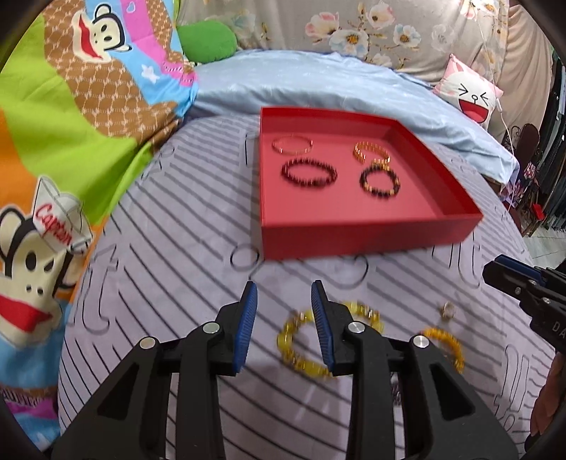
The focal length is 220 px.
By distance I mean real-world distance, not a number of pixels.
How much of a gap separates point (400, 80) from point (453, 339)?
46.18 inches

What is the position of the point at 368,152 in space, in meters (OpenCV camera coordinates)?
(0.137, -0.124, 0.313)

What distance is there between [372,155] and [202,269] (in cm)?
29.0

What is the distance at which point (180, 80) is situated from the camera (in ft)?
1.38

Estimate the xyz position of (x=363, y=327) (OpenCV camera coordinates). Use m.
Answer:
(0.031, 0.038, 0.074)

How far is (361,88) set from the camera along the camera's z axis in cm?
49.6

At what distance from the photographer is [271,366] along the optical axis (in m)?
0.13

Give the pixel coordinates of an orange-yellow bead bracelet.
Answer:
(444, 341)

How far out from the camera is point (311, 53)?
33.73 inches

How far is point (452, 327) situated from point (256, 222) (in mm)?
223

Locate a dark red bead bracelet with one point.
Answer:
(308, 172)

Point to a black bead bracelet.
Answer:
(379,179)

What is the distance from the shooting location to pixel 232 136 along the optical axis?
32.6 cm

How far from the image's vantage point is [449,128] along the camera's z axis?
0.44 m

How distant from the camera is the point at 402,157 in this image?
31.2 cm

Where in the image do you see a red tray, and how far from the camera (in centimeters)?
(368, 241), 17.1 centimeters

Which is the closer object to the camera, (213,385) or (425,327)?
(213,385)

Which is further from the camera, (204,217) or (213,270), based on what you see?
(204,217)

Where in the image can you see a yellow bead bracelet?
(301,347)

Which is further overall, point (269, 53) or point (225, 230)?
point (269, 53)

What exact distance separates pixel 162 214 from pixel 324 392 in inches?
8.94

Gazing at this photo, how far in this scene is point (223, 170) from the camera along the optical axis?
0.871 feet
